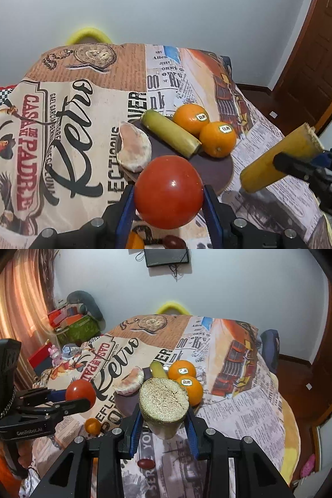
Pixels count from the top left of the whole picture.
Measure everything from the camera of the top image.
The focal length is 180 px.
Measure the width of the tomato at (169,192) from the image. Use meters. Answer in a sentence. The tomato at (169,192) is approximately 0.044 meters in width.
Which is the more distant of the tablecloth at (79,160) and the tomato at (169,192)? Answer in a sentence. Seen from the camera, of the tablecloth at (79,160) and the tomato at (169,192) the further one is the tablecloth.
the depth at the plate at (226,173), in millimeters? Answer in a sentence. Looking through the camera, the plate at (226,173) is about 265 millimeters away.
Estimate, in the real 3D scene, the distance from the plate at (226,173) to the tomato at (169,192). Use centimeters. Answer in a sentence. The segment joining the plate at (226,173) and the tomato at (169,192) has a length of 19.2 centimeters.
